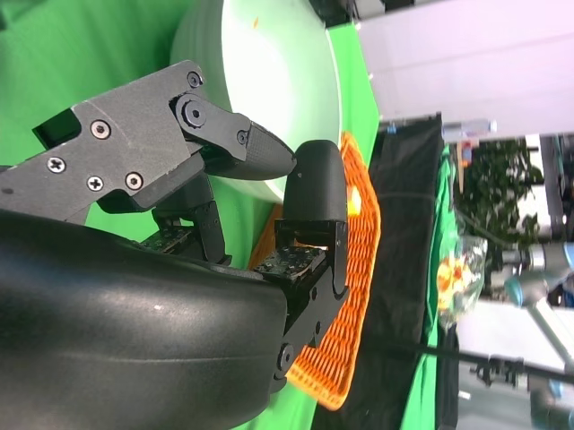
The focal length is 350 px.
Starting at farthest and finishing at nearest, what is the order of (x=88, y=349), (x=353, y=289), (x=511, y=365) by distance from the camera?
1. (x=511, y=365)
2. (x=353, y=289)
3. (x=88, y=349)

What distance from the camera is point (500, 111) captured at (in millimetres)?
2440

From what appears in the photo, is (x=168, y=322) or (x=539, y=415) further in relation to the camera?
(x=539, y=415)

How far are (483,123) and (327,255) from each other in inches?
50.06

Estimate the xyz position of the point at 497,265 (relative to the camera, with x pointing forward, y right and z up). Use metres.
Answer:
(1.132, 0.676, -0.168)

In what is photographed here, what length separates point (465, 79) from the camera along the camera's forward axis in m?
2.349

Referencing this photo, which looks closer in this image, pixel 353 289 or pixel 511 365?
pixel 353 289

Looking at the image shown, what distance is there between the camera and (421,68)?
94.57 inches

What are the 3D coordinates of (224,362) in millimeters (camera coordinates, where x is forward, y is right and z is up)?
(88, -17, -38)

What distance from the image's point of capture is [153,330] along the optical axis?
73 mm

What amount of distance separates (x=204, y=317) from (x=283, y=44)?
1.088ft

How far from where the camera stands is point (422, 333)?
89.6cm

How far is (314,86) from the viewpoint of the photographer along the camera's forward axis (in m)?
0.373

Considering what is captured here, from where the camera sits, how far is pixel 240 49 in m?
0.319

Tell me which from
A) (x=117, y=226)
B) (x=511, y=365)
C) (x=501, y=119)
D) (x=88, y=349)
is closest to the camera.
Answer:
(x=88, y=349)

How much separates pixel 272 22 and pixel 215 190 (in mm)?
169

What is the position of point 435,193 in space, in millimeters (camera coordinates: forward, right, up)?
(1085, 451, 64)

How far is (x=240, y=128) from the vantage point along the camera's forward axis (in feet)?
0.424

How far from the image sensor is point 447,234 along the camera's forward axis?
1061 millimetres

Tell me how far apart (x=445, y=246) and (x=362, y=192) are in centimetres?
65.8

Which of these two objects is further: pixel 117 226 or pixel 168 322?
pixel 117 226

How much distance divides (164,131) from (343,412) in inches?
34.51

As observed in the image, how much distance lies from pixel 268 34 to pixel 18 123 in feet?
0.762
